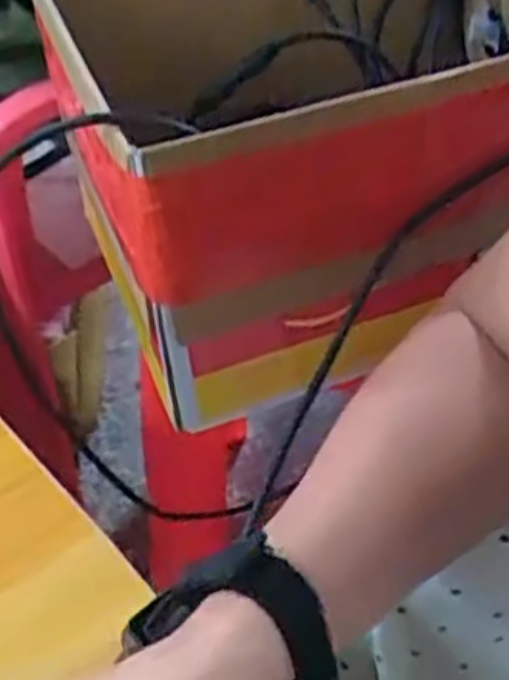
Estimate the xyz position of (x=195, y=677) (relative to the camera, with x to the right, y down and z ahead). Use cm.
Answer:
(-1.7, 9.6, 26.5)

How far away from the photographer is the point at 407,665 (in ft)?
1.566

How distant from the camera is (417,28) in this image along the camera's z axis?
23.81 inches

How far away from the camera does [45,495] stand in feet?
1.467

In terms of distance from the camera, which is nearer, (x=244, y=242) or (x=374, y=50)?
(x=244, y=242)

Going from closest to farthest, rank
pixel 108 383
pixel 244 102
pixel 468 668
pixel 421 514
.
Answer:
pixel 421 514
pixel 468 668
pixel 244 102
pixel 108 383

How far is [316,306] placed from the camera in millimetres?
490

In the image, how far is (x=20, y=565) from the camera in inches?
16.45

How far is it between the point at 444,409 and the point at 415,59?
1.045 feet

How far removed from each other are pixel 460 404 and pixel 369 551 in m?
0.072

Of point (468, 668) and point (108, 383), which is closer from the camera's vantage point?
point (468, 668)

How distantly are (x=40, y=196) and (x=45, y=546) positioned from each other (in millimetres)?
405

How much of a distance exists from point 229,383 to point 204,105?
0.569 ft

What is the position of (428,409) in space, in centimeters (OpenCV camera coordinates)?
(6.9, 2.7, 37.1)

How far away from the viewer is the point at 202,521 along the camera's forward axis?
2.068 ft

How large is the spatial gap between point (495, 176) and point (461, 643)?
0.761 ft

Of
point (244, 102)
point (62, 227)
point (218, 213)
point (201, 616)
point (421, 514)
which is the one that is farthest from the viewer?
point (62, 227)

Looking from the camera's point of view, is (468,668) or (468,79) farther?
(468,668)

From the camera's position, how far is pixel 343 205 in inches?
17.68

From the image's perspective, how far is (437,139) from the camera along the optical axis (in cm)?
44.0

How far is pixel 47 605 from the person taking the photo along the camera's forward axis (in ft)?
1.311

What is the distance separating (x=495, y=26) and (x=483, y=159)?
221 mm

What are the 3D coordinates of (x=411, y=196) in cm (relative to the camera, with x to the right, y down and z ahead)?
(7.5, -6.8, 45.9)
